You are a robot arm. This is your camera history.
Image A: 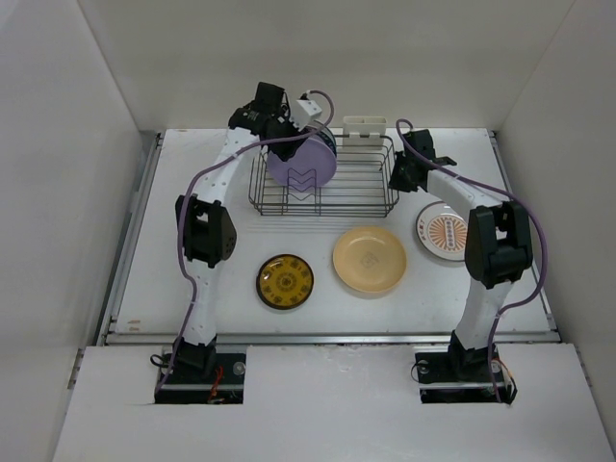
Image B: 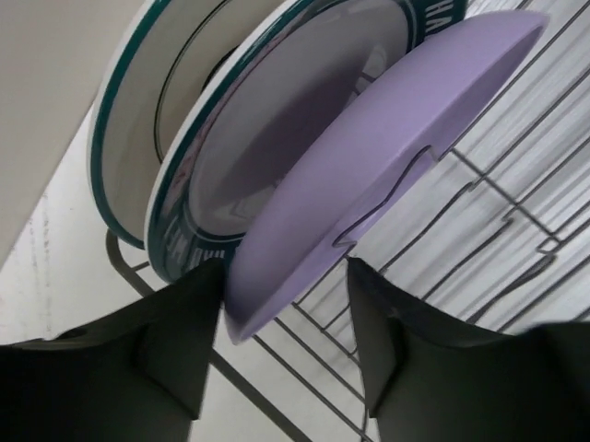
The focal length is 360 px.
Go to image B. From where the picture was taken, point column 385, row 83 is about 10.7 cm away.
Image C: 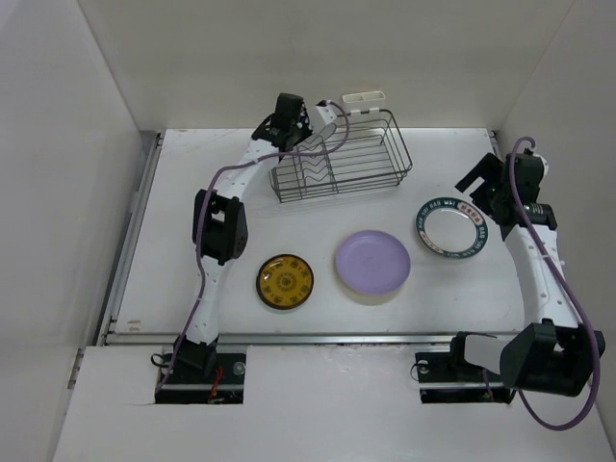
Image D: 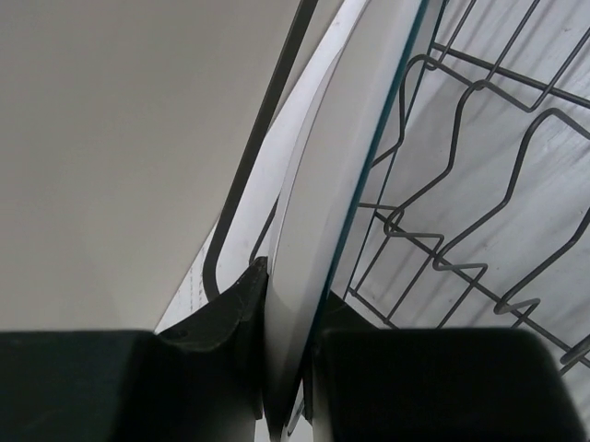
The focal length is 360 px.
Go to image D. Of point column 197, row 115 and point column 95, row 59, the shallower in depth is point column 95, row 59.
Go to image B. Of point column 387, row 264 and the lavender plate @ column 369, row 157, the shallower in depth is the lavender plate @ column 369, row 157.
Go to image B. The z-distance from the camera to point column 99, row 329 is 7.8 cm.
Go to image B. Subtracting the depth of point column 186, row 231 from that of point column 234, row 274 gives -4.2 cm.
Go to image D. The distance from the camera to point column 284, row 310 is 9.1 cm.
